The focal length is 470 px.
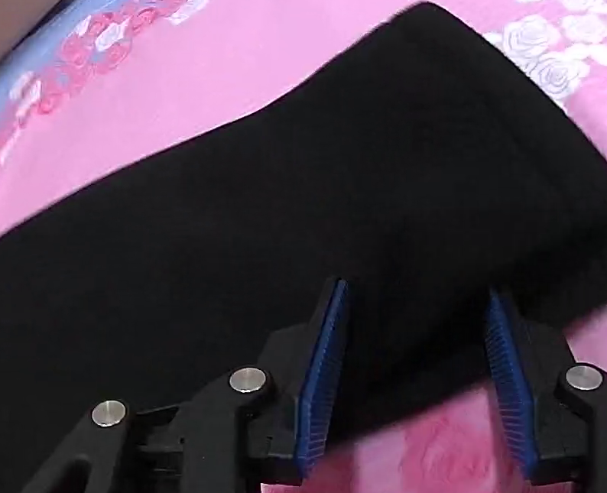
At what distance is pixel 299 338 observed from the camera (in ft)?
0.312

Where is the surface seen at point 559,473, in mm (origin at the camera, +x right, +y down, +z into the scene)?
(37, 38, 60)

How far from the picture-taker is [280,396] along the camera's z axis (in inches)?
3.19

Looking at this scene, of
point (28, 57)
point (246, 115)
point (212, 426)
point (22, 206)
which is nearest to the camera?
point (212, 426)

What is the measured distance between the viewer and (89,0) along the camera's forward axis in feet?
1.335

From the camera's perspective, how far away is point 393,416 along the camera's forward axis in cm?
11.5

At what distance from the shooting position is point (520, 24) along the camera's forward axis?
160mm

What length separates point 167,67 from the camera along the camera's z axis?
0.260 metres

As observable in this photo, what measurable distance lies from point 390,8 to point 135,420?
203 millimetres

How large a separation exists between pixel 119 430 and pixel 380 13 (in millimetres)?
204

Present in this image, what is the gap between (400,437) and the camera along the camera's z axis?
0.357 feet

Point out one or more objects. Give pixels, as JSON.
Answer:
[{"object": "pants", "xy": [277, 225]}]

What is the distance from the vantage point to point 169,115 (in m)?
0.228

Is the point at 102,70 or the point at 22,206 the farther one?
the point at 102,70

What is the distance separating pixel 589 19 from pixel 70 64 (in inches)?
14.92

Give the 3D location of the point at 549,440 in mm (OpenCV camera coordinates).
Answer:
(36, 32, 62)

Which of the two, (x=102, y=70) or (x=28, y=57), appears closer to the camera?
(x=102, y=70)

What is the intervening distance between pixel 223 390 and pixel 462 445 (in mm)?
58
